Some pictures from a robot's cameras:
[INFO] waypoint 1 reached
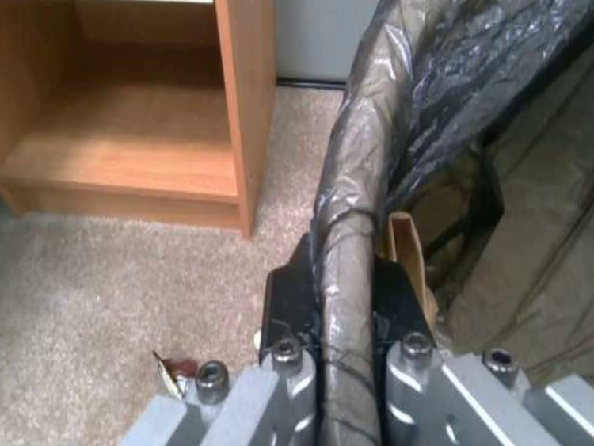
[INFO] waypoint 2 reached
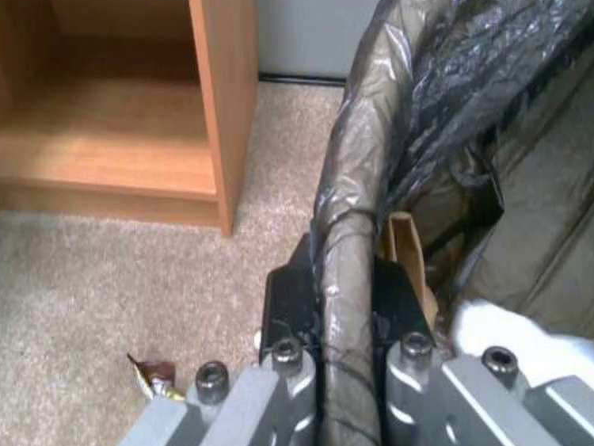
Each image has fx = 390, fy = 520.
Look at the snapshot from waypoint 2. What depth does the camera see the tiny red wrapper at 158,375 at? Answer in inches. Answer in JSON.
{"result_in": 19.7}
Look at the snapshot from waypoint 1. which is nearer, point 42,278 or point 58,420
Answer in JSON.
{"result": "point 58,420"}
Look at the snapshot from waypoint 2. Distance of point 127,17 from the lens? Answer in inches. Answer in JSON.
{"result_in": 30.1}
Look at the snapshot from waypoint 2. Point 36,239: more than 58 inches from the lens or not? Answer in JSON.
{"result": false}
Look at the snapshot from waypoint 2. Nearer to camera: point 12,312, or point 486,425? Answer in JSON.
{"result": "point 486,425"}
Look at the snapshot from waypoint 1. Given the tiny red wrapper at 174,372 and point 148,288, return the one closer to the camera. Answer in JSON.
{"result": "tiny red wrapper at 174,372"}
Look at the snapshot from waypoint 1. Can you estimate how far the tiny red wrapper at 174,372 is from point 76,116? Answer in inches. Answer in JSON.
{"result_in": 15.7}
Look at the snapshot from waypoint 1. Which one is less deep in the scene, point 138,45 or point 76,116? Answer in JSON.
{"result": "point 76,116"}
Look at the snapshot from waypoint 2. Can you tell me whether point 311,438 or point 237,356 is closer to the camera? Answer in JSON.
{"result": "point 311,438"}
